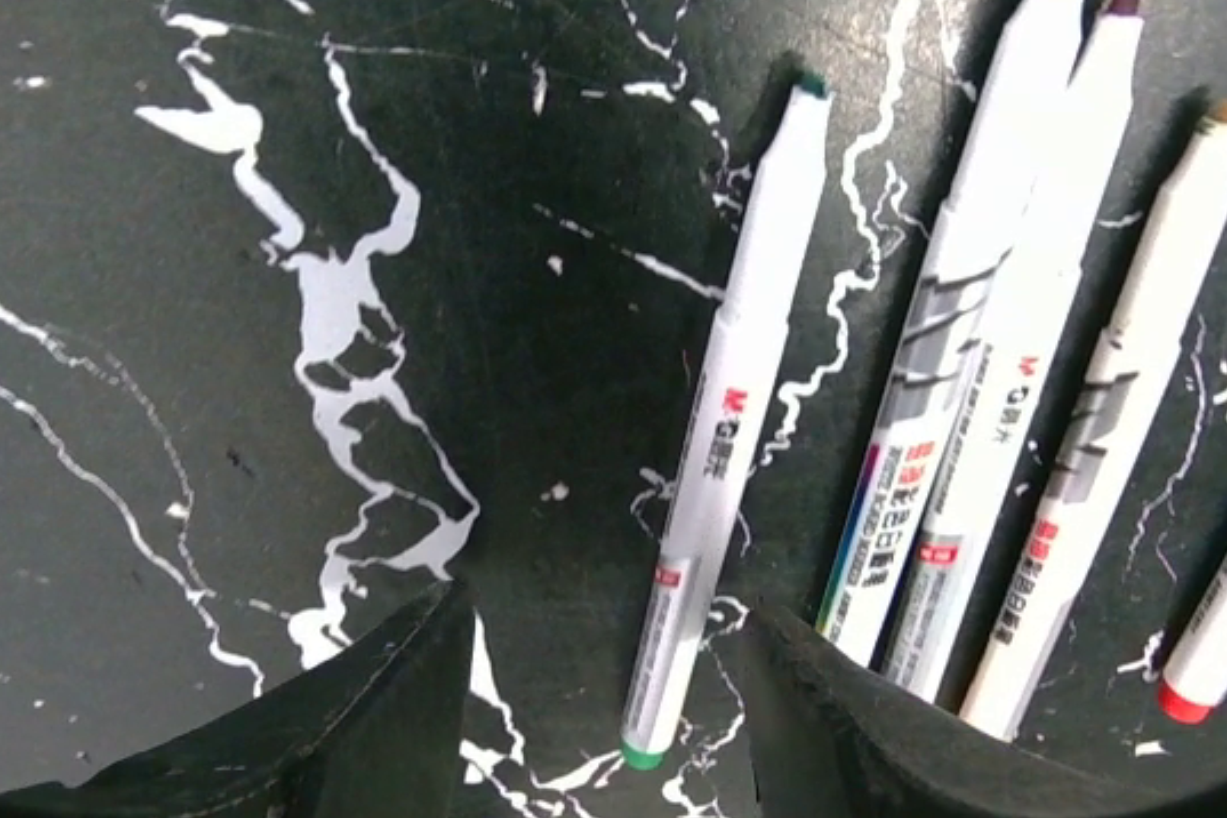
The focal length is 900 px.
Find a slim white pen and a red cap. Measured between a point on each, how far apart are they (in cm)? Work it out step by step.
Slim white pen: at (1139, 350), depth ≈ 12.0 cm
Red cap: at (1184, 711), depth ≈ 17.3 cm
Gap in the image plane ≈ 7.4 cm
Depth gap = 17.3 − 12.0 = 5.3 cm
Total distance = √(gap in the image plane² + depth gap²) = √(7.4² + 5.3²) = 9.1 cm
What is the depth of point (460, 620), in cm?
14.3
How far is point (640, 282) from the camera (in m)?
0.12
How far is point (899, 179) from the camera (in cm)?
11.2
